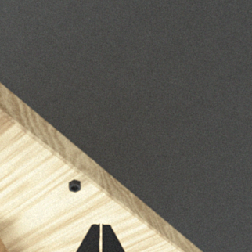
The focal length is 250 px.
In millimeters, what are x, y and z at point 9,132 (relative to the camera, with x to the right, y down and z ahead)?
(-82, 5, 164)

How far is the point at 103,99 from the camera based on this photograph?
927 mm

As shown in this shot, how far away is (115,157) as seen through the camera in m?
1.108

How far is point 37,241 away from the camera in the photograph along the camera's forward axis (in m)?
0.243

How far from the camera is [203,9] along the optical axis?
31.31 inches

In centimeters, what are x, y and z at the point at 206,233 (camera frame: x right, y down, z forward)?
(48.4, 65.8, 157.2)

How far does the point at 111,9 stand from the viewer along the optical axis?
29.55 inches

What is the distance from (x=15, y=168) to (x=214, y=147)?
1.086 metres

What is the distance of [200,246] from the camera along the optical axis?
1.658 meters

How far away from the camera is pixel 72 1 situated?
719 millimetres

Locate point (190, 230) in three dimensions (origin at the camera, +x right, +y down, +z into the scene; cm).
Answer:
(38.1, 62.6, 153.0)

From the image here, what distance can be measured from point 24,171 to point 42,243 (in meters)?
0.104

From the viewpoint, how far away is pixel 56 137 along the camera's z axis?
195 mm

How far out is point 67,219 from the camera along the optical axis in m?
0.228
